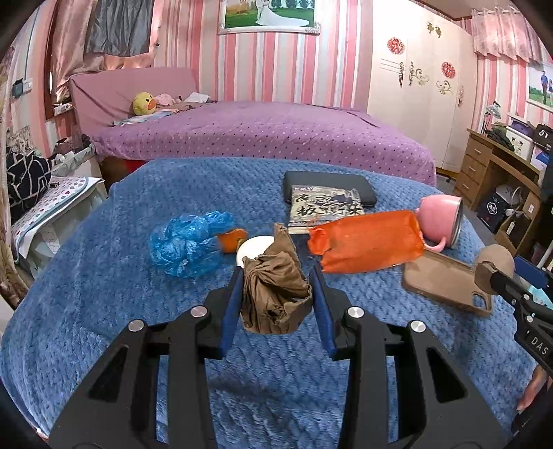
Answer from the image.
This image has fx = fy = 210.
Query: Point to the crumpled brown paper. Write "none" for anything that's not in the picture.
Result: 275,292
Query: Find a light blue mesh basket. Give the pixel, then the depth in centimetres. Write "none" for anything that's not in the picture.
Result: none
